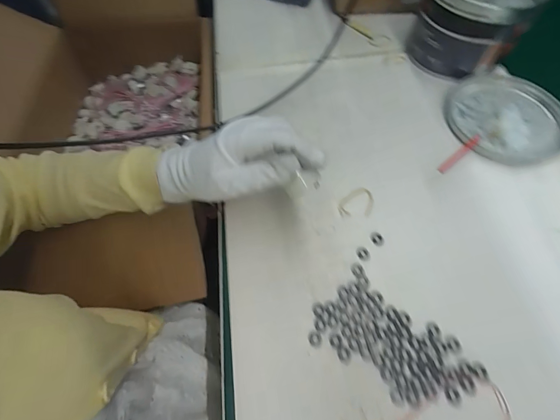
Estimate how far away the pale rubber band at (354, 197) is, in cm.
31.7
